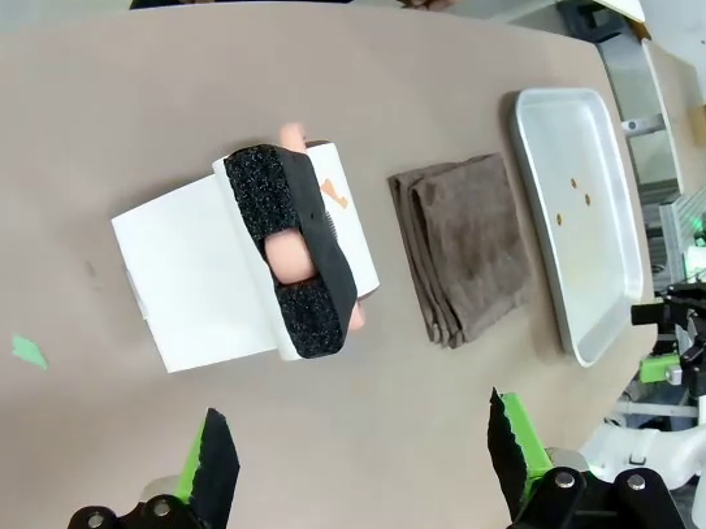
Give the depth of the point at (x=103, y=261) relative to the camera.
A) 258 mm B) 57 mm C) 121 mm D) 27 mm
A) 258 mm
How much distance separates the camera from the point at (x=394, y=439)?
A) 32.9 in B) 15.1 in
B) 15.1 in
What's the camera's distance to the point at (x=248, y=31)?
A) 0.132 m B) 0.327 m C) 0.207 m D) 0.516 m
B) 0.327 m
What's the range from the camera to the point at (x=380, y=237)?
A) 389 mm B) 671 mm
A) 389 mm
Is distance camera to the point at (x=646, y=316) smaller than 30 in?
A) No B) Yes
B) Yes
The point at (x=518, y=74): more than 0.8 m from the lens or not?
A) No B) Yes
A) No
